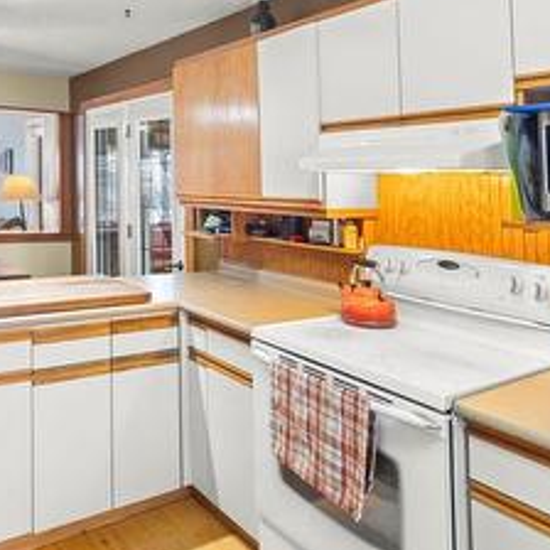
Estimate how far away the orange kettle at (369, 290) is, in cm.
211.2
